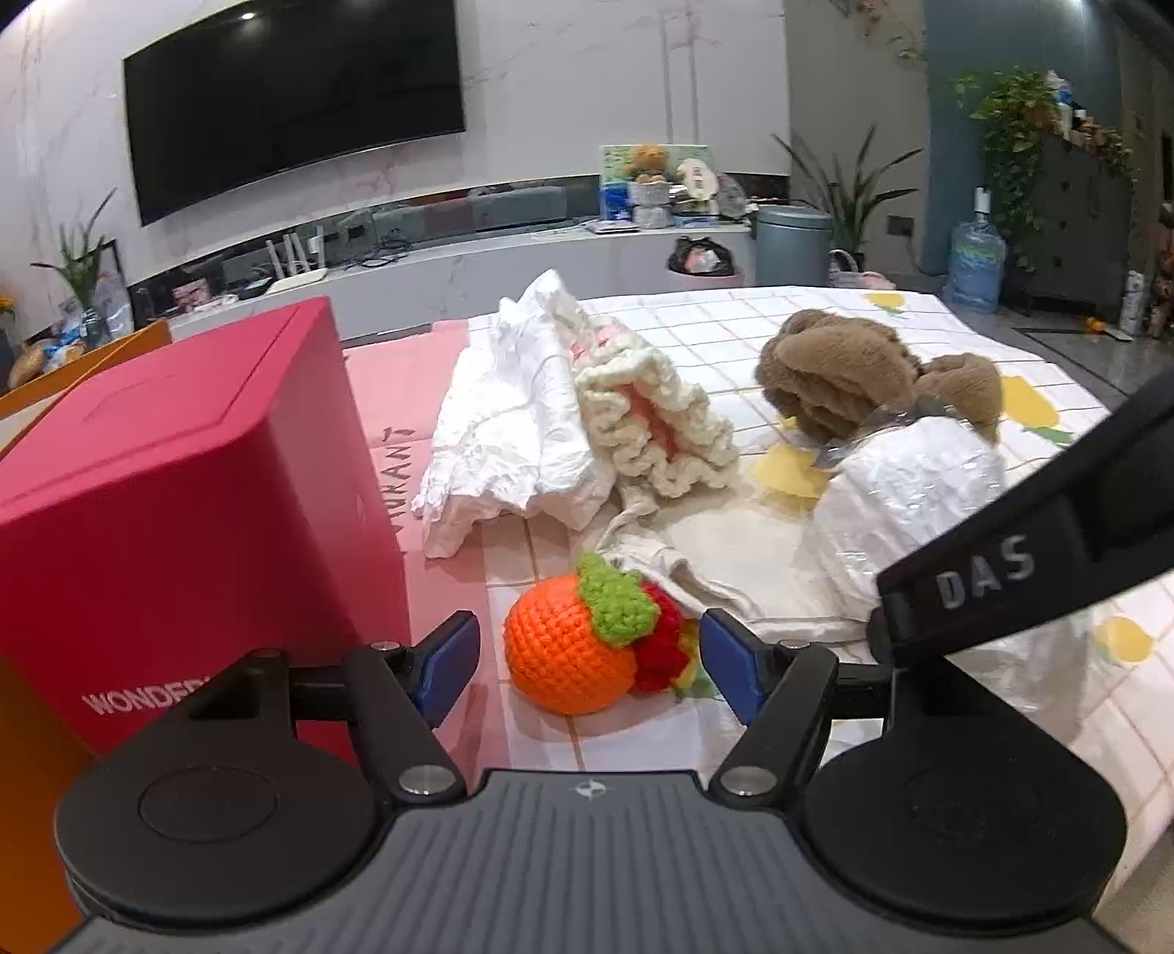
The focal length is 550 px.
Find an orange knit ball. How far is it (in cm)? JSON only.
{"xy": [556, 657], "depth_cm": 15.1}
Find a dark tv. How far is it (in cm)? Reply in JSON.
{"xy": [263, 87], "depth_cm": 116.7}
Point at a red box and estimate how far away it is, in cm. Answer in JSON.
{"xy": [193, 511], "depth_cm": 8.8}
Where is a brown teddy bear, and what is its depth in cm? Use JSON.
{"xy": [829, 369], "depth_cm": 23.1}
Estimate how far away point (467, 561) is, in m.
0.234
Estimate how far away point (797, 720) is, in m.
0.073
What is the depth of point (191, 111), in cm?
112.1
